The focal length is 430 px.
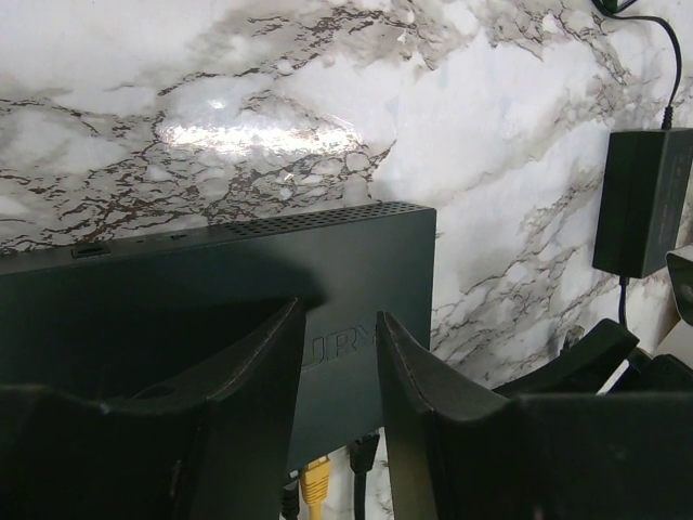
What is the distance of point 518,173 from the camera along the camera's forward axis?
0.825ft

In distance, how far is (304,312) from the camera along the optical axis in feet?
0.501

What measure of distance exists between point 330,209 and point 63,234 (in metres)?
0.094

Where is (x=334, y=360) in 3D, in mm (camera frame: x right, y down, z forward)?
(-6, 38, 168)

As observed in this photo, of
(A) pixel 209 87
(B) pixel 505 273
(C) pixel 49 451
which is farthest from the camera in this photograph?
(B) pixel 505 273

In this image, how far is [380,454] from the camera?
23.9cm

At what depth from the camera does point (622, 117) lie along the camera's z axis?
308 mm

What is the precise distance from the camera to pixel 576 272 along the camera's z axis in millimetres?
323

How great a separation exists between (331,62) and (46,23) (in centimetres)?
9.3

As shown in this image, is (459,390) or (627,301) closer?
(459,390)

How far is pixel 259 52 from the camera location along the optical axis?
0.149m

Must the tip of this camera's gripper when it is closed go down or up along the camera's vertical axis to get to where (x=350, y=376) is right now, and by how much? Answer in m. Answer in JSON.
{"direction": "down", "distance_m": 0.027}

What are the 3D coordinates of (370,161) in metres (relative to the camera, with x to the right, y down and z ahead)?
(0.010, -0.046, 0.188)

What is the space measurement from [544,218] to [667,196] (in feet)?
0.335

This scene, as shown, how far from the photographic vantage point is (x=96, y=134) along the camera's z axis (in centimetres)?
12.7

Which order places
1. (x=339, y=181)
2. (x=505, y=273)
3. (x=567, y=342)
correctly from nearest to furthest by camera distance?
(x=339, y=181)
(x=505, y=273)
(x=567, y=342)

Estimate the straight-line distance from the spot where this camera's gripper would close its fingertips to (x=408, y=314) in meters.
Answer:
0.051

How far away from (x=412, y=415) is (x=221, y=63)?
0.427 feet

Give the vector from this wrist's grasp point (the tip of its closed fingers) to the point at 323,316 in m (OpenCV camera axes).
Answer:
(-0.003, 0.001, 0.011)

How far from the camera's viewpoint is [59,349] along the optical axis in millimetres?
108

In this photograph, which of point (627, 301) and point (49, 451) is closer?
point (49, 451)

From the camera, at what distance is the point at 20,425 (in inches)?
1.28

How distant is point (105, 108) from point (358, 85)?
3.76 inches

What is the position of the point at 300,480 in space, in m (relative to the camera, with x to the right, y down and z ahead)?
(-0.022, 0.098, 0.192)

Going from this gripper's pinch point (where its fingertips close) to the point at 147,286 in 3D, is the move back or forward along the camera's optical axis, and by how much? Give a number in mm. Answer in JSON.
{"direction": "back", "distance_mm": 30}

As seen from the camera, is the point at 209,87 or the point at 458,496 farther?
the point at 209,87

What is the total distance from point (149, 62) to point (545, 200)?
23.9cm
